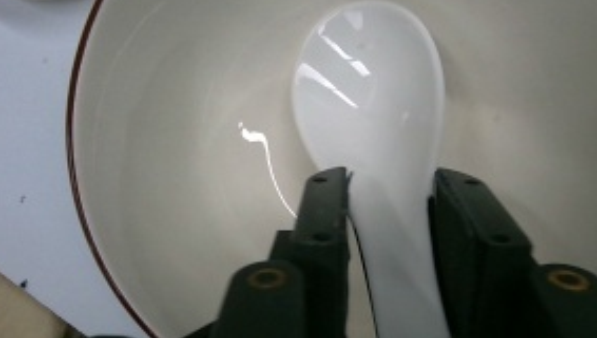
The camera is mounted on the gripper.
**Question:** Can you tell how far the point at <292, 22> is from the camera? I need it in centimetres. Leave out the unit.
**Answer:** 15.2

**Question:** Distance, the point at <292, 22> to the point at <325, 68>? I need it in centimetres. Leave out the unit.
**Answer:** 2.1

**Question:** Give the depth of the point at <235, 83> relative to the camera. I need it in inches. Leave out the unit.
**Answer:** 6.2

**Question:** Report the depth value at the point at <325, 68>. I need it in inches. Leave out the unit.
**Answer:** 5.7

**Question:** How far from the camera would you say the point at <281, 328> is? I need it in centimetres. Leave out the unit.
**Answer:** 6.0

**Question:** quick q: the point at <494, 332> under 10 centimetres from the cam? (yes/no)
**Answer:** yes

